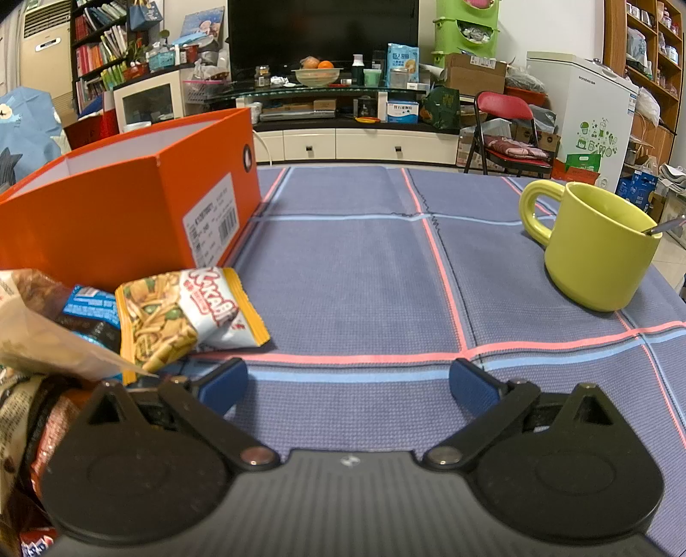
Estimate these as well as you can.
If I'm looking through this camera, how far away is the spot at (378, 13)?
approximately 1.194 meters
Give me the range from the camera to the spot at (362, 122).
approximately 1.352 meters
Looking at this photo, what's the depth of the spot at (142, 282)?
approximately 0.166 meters
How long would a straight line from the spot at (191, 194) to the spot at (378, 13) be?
approximately 1.689 meters
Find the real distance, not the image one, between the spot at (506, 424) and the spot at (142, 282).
approximately 0.198 meters
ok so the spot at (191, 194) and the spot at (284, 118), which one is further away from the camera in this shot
the spot at (284, 118)
